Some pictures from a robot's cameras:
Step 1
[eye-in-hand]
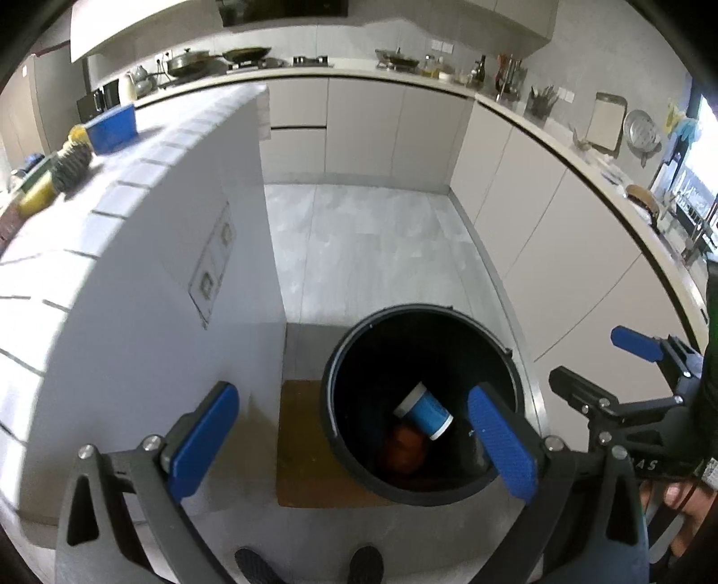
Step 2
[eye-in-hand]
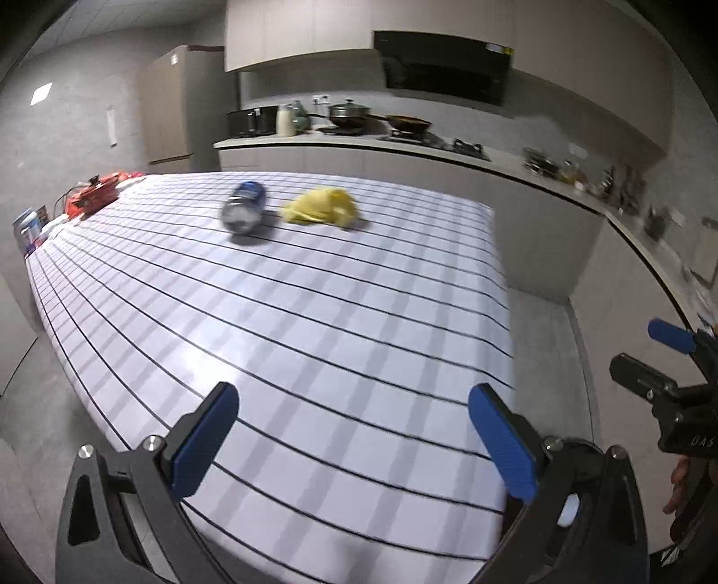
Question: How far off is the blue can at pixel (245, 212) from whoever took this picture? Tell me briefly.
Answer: I'd estimate 35.3 centimetres.

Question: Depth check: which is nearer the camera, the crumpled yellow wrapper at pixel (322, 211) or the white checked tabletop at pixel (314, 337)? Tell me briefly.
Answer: Going with the white checked tabletop.

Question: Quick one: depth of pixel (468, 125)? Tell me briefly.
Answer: Approximately 155.1 centimetres.

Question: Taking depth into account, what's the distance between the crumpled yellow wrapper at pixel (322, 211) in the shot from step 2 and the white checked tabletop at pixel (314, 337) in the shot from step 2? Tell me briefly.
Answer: 24.2 centimetres

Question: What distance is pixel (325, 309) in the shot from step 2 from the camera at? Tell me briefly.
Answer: Its depth is about 26.8 centimetres.

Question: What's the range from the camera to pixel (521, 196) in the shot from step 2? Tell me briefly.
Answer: It's 129.7 centimetres away.

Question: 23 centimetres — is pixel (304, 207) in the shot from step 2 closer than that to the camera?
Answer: no

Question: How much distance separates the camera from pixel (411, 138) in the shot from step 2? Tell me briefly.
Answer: The camera is 155.7 centimetres from pixel (411, 138) in the shot from step 2.

